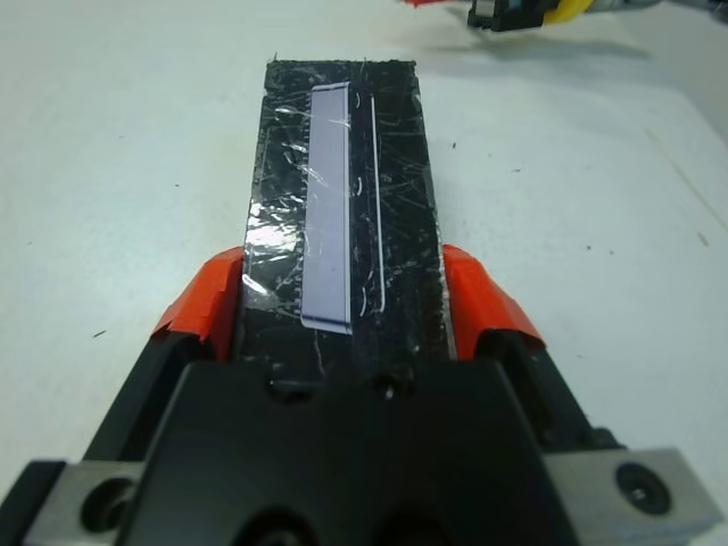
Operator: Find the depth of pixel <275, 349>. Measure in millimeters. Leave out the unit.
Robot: 92
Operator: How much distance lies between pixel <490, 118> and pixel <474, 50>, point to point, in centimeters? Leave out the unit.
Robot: 7.0
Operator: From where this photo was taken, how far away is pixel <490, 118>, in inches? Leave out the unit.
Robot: 7.1
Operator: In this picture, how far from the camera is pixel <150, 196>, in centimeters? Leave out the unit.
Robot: 13.3
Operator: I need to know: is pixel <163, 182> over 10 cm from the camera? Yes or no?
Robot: yes
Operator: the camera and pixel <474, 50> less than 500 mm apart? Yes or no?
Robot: yes
